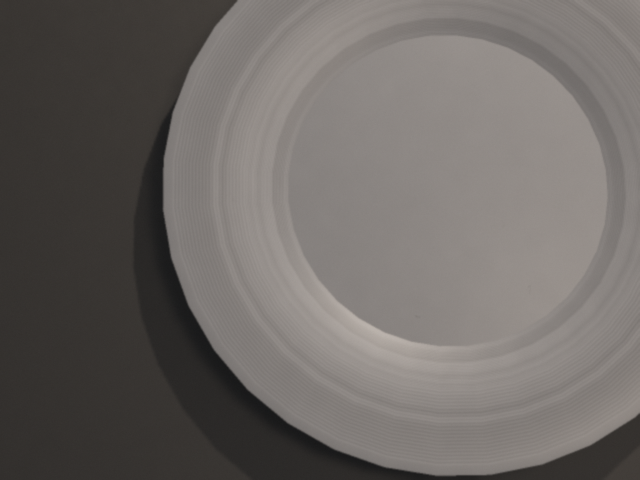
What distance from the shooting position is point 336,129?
1.130 feet

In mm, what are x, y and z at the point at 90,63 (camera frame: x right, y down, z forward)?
(-84, -64, 353)

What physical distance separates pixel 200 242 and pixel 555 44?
0.144 m

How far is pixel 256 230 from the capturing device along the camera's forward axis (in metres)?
0.333

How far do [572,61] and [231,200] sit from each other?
13.1 centimetres

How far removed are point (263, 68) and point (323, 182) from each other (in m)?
0.045

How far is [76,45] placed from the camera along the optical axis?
355 millimetres

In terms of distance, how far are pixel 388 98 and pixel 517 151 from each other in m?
0.049

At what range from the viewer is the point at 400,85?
347mm

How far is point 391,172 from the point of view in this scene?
341 mm

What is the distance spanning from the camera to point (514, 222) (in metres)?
0.338

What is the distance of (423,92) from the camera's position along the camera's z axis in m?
0.347

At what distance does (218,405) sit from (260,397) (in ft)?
0.070

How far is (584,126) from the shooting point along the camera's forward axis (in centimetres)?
34.4

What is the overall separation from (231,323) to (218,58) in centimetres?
9.3

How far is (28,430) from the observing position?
1.084ft

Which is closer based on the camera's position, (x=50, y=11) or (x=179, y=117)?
(x=179, y=117)

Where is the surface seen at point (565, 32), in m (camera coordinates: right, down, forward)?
(0.087, -0.074, 0.344)

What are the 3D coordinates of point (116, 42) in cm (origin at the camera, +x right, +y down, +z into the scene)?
(-7.5, -7.2, 35.5)
